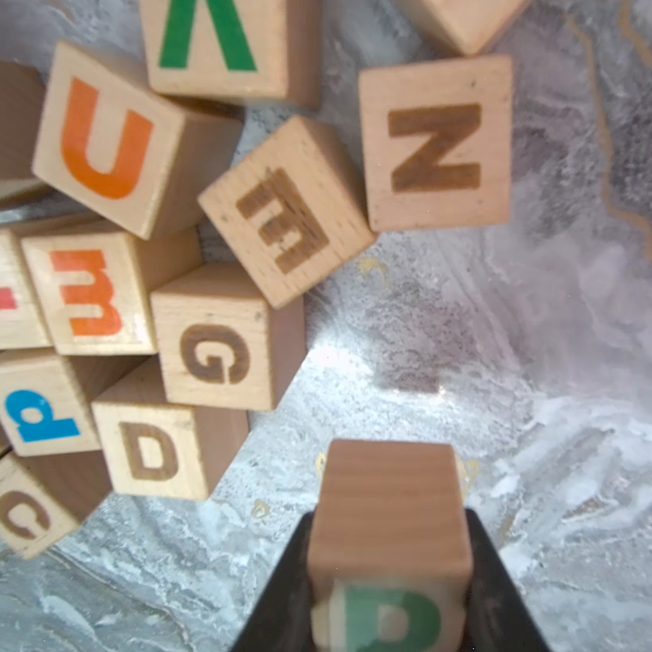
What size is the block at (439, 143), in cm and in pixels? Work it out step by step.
Actual size ≈ 3.0 cm
Opposite edges: (364, 148), (511, 139)
Size in pixels = √((511 − 364)² + (148 − 139)²) = 147 px
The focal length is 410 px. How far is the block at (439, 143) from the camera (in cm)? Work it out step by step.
Distance from the camera = focal length × actual size ÷ size in pixels = 410 × 3.0 ÷ 147 = 8.4 cm
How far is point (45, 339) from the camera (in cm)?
10.6
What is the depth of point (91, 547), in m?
0.172
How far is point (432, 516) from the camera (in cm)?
7.8
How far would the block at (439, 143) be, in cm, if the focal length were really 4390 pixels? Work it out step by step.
Distance from the camera = focal length × actual size ÷ size in pixels = 4390 × 3.0 ÷ 147 = 89.6 cm
